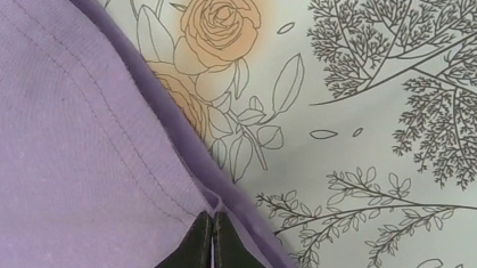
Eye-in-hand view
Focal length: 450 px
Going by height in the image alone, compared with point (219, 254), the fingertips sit higher.
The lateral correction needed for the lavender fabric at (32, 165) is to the left.
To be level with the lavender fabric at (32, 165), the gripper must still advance 3.1 centimetres.
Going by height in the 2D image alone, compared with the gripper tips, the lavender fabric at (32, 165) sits higher.
